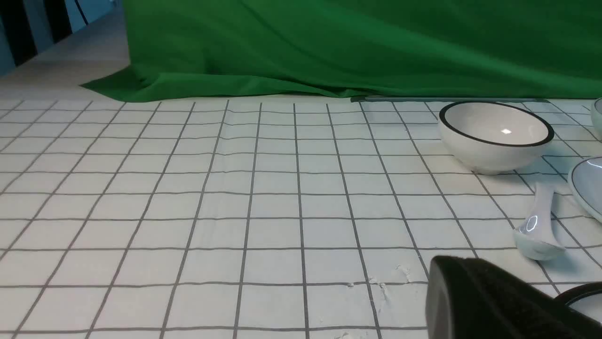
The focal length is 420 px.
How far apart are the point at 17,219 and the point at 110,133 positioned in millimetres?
172

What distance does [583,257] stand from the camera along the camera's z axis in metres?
0.354

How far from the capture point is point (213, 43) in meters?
0.625

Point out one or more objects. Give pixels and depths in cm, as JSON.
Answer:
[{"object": "spoon", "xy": [539, 231], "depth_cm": 37.6}]

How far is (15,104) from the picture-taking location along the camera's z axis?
60.0 centimetres

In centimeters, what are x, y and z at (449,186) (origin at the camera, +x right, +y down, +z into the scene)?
(15.2, 1.2, 44.0)

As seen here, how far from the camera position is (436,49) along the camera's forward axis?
615mm

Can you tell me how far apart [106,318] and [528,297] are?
27.9cm

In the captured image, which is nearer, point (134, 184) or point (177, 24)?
point (134, 184)

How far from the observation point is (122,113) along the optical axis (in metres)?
0.580

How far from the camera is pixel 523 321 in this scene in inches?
3.41

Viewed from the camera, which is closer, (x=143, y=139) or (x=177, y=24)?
(x=143, y=139)

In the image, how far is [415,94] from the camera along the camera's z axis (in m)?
0.643

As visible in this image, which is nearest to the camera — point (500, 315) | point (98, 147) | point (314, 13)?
point (500, 315)

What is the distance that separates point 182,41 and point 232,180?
0.957 ft

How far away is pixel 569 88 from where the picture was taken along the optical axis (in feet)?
2.136

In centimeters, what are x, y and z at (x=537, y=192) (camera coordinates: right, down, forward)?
(23.8, 1.8, 43.2)

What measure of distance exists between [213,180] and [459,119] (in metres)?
0.285
